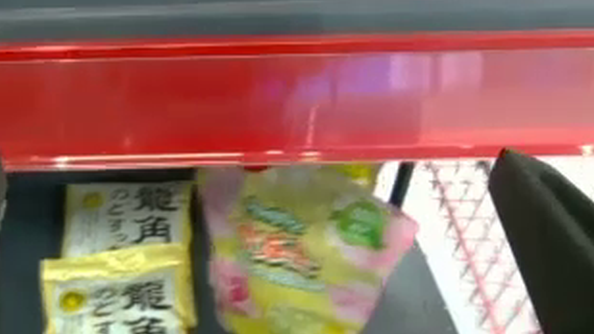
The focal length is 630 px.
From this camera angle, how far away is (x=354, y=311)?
18.12 inches

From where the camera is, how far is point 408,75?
20.5 centimetres

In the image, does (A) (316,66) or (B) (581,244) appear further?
(A) (316,66)

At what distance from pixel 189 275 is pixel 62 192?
0.167m

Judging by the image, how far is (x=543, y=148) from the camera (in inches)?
8.81

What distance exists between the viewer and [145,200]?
59.9cm

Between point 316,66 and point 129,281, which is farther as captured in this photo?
point 129,281

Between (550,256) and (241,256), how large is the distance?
385 mm

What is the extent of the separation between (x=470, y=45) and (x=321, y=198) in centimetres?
25.0

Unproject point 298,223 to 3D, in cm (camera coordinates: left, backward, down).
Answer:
(0.1, -44.1, 3.9)

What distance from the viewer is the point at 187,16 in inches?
7.42

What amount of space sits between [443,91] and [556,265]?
11.3cm

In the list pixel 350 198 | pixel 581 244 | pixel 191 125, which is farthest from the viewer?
pixel 350 198

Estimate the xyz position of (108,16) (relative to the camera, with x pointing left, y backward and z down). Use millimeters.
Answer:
(57, -185, -46)

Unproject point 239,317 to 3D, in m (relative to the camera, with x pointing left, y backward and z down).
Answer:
(0.049, -0.511, 0.124)

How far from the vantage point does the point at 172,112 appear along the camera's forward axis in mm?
195

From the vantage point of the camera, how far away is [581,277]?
96 mm

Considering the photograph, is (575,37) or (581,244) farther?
(575,37)

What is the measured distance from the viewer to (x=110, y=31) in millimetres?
186

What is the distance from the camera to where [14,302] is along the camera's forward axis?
523 mm

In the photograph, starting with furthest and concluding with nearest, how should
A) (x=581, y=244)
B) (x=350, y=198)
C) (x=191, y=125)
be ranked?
(x=350, y=198) → (x=191, y=125) → (x=581, y=244)

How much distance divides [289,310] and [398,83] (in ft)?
1.004

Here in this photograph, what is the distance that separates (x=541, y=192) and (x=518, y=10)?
114 mm
